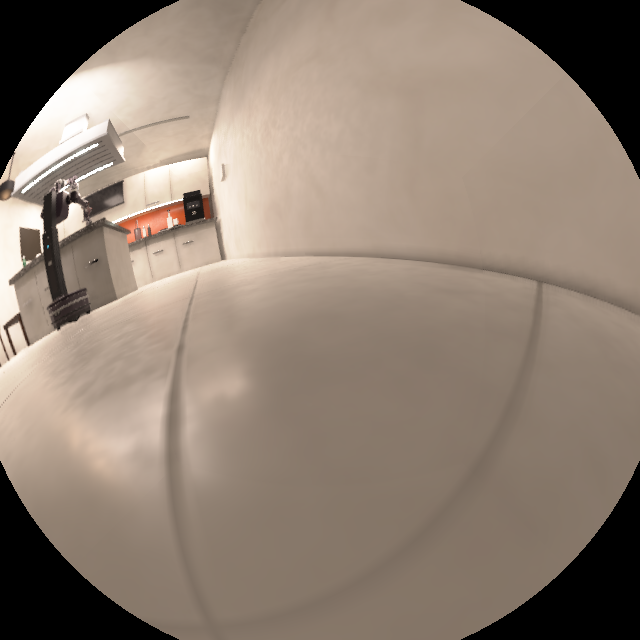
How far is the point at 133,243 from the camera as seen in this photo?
8.888 feet

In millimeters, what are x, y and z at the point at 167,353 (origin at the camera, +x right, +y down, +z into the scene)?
(-167, 37, 186)

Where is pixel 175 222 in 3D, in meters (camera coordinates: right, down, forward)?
(-2.602, -1.756, 2.882)

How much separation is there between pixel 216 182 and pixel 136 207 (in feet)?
6.320

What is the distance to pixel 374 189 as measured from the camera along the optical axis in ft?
1.767

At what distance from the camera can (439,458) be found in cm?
6.2

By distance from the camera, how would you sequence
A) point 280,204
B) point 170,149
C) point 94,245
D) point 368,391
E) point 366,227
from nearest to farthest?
point 368,391
point 366,227
point 280,204
point 94,245
point 170,149

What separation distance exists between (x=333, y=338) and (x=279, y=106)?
1.363m

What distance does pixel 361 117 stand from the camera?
17.16 inches

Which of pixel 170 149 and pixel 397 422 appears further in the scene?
pixel 170 149

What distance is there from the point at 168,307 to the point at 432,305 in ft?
1.776

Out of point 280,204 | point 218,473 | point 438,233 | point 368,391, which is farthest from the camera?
point 280,204

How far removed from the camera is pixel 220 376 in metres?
0.140

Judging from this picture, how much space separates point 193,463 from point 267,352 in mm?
106

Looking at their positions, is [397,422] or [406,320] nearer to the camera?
[397,422]

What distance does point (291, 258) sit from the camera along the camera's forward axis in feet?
3.393

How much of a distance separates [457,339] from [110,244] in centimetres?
297.8

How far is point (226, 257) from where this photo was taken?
388.0 cm

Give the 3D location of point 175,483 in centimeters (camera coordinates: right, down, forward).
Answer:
(-6.5, 7.4, 5.9)

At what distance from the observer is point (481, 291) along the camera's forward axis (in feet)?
0.768

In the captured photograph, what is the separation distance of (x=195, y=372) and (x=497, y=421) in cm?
20.4

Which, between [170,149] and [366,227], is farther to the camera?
[170,149]

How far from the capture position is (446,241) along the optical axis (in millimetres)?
417
